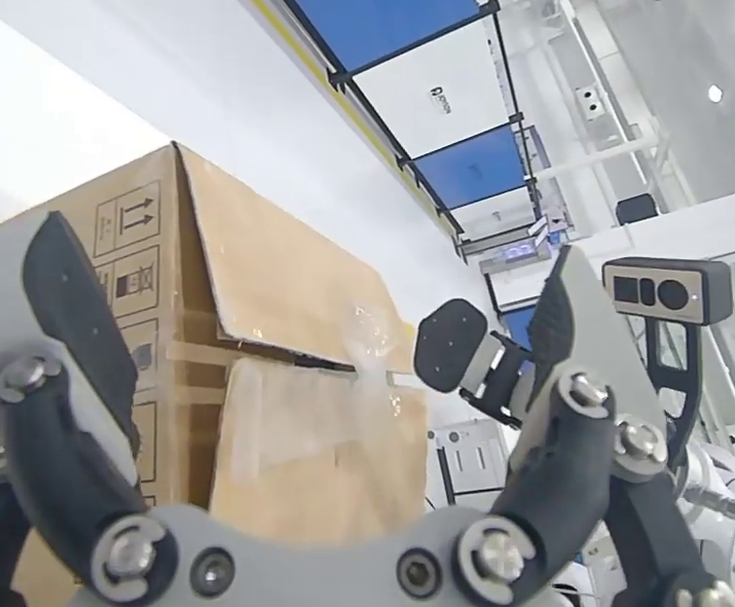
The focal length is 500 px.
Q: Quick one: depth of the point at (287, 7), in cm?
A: 252.2 centimeters
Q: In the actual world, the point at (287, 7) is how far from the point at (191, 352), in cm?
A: 286.1 centimeters
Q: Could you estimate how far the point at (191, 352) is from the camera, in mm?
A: 235 millimeters
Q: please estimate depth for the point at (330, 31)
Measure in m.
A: 2.755 meters
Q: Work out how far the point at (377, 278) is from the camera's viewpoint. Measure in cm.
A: 51.4 centimeters
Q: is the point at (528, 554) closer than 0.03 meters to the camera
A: Nope
